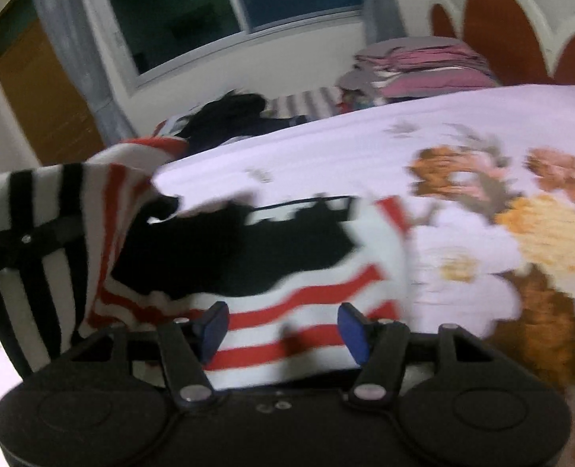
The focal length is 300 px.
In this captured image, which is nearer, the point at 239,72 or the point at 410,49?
the point at 410,49

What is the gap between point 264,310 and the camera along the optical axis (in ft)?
0.76

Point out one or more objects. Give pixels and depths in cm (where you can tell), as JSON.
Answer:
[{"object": "small knit sweater", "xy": [274, 255], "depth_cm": 28.0}, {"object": "window", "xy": [211, 4]}, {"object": "pink floral bedsheet", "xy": [370, 155], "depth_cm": 38.9}]

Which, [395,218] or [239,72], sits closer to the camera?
[395,218]

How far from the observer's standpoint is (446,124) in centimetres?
39.2

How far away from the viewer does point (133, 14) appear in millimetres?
1379

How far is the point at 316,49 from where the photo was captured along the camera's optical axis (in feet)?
5.21

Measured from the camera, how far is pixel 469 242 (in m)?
0.24

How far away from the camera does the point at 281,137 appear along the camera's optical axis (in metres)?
0.50

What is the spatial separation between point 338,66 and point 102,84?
62.64 inches

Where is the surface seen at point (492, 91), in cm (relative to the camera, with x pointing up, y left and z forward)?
(28.0, -40.2, 42.7)

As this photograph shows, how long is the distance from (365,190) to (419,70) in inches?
30.00

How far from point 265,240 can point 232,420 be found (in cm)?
25.9

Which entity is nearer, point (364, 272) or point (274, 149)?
point (364, 272)

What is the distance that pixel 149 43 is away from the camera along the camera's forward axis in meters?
1.54

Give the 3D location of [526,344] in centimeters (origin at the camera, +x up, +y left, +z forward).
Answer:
(-8.2, -17.8, 15.4)

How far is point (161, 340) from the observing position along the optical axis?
0.08 meters

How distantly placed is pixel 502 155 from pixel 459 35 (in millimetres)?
1369
